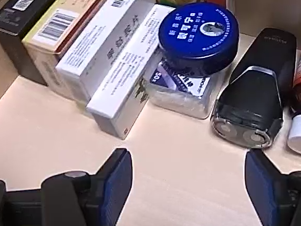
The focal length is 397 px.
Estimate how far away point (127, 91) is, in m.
0.316
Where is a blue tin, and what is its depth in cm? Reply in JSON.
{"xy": [199, 39], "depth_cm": 31.9}
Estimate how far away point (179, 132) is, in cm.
33.0
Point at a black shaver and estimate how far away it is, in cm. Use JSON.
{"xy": [252, 93], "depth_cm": 30.6}
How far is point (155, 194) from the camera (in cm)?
29.7
